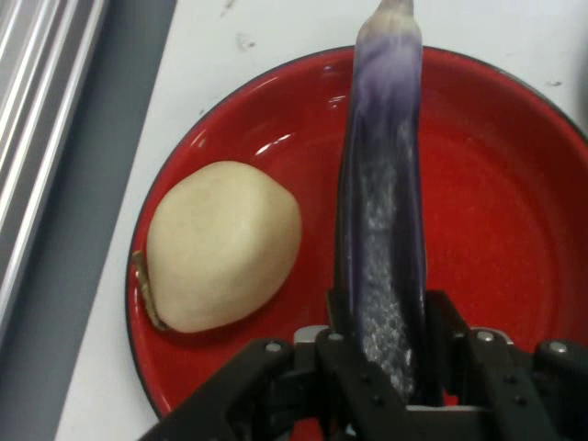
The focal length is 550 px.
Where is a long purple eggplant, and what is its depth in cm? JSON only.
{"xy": [386, 192], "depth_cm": 18.4}
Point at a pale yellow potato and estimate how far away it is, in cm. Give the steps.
Location: (223, 244)
Edges: (203, 331), (241, 163)
Size in the image = sqrt((241 - 203)^2 + (331 - 163)^2) = 172 px
Actual size: about 8.4 cm
Distance = focal length * actual size / size in the image = 550 * 8.4 / 172 = 26.9 cm
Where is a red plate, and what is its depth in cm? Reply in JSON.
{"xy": [515, 211], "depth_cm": 28.6}
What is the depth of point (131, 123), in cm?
37.2
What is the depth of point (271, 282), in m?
0.272
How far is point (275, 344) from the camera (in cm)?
13.5
